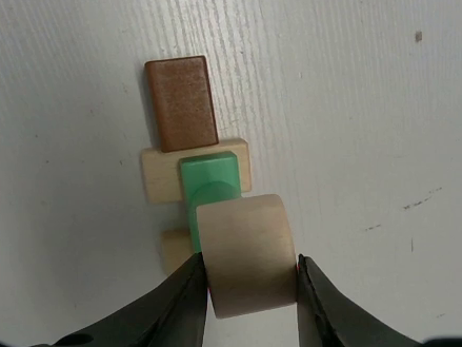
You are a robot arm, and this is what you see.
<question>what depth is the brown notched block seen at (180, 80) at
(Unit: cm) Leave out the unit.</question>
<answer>20.2</answer>
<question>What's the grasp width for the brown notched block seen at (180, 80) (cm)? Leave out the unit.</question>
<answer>2.8</answer>
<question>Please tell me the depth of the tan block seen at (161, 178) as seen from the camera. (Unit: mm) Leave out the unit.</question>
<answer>227</answer>
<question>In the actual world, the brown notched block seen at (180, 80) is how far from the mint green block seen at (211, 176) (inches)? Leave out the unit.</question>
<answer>2.0</answer>
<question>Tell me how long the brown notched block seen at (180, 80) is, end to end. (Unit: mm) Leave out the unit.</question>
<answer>43</answer>
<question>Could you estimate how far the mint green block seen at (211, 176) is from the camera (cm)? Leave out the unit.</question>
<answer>22.1</answer>
